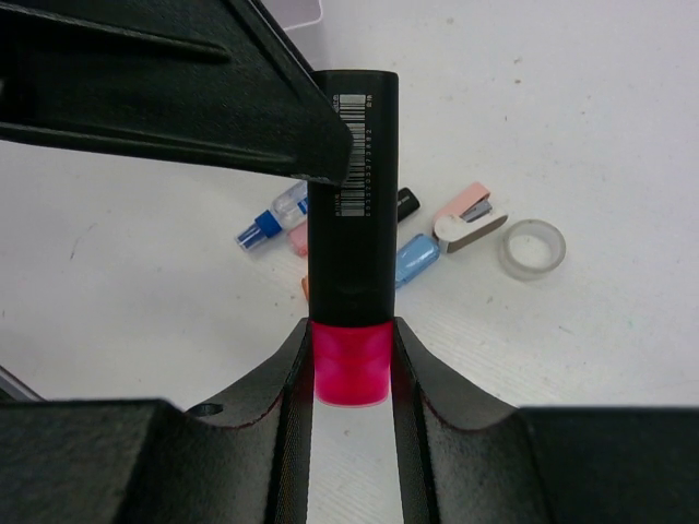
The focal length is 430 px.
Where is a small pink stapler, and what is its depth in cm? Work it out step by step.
Location: (470, 218)
Edge pixels: (451, 201), (478, 238)
Apparent size = sqrt((478 - 451)^2 + (238 - 201)^2) = 46 px
Real size ≈ 3.9 cm
Depth = focal length * real size / apparent size = 430 * 3.9 / 46 = 36.5 cm
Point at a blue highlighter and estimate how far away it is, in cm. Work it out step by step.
Location: (415, 260)
Edge pixels: (402, 247), (421, 271)
Apparent size = sqrt((421 - 402)^2 + (271 - 247)^2) = 31 px
Real size ≈ 2.6 cm
Depth = focal length * real size / apparent size = 430 * 2.6 / 31 = 36.1 cm
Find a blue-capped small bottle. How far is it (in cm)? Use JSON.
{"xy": [268, 218], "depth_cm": 38.3}
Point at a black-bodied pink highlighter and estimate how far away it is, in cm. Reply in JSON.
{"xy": [351, 246], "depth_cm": 12.0}
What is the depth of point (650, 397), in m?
0.324
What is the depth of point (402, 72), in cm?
45.2
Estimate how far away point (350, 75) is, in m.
0.106
